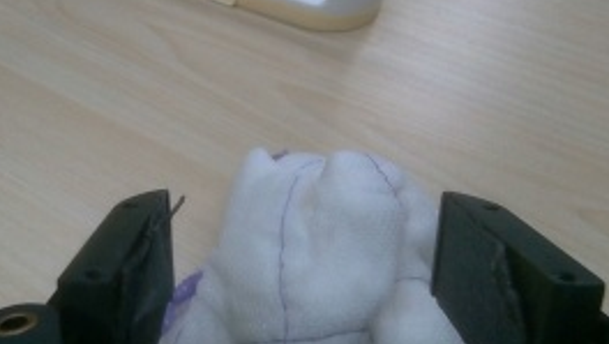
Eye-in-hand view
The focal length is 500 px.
Answer this for the image: point (74, 35) closer to the camera than point (580, 24)?
Answer: yes
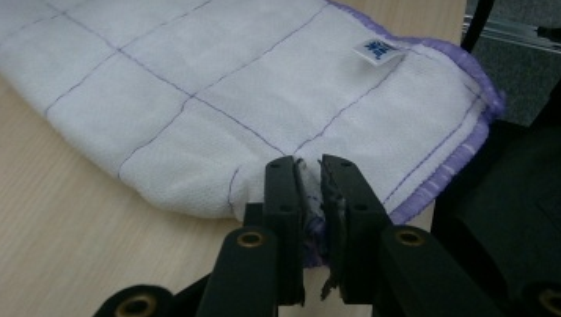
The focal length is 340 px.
Answer this for the image: point (459, 27) closer to the camera than point (373, 87)?
Answer: no
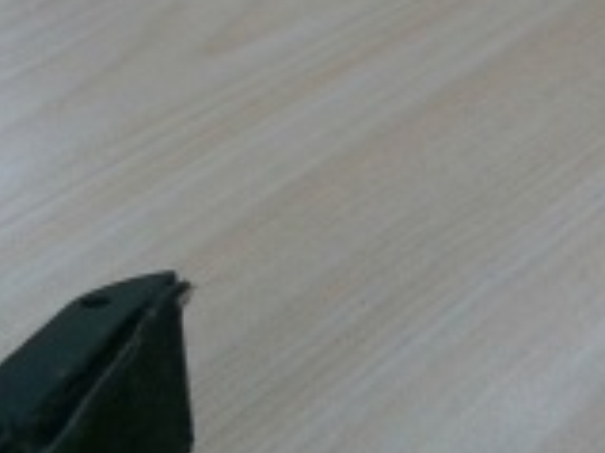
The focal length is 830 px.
Answer this for the image: point (24, 100) closer to the camera than point (367, 279)?
Answer: no
